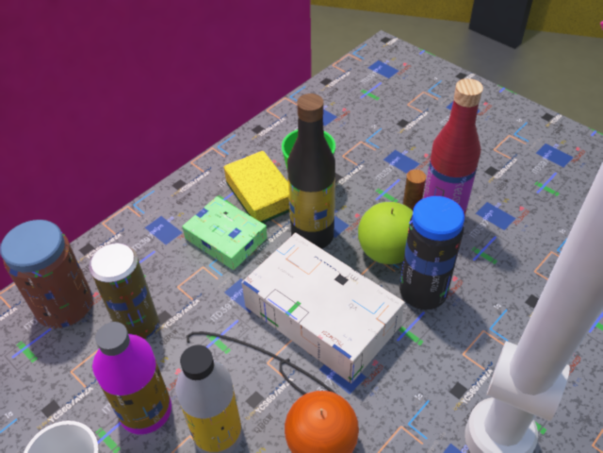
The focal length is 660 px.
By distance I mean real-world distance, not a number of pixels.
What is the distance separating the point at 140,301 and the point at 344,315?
23.6 cm

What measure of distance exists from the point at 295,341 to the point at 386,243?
167 mm

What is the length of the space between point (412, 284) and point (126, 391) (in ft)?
1.155

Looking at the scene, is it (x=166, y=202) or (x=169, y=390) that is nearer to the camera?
(x=169, y=390)

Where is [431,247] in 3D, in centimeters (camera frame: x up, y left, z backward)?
(-2.4, -14.5, -73.2)

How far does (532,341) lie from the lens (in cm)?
52.0

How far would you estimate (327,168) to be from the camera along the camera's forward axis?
2.603 feet

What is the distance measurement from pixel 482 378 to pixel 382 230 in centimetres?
21.3

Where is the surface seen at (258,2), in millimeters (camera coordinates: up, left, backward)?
(419, 80, -1233)

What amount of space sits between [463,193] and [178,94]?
0.593 m

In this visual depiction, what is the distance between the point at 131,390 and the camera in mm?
657

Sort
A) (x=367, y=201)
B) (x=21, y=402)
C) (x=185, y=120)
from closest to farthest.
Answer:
(x=21, y=402) < (x=367, y=201) < (x=185, y=120)

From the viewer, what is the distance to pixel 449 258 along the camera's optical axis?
750mm

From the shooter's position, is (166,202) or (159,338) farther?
(166,202)

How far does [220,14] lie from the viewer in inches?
46.31

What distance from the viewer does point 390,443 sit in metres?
0.720

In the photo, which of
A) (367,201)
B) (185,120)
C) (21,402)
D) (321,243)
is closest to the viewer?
(21,402)

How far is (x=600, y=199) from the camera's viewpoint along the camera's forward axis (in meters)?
0.366

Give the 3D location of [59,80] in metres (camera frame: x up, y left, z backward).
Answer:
(0.220, 0.366, -0.996)

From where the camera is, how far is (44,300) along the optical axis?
2.538 feet

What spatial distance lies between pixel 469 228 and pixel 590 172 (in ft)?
0.735

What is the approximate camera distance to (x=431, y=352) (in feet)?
2.595
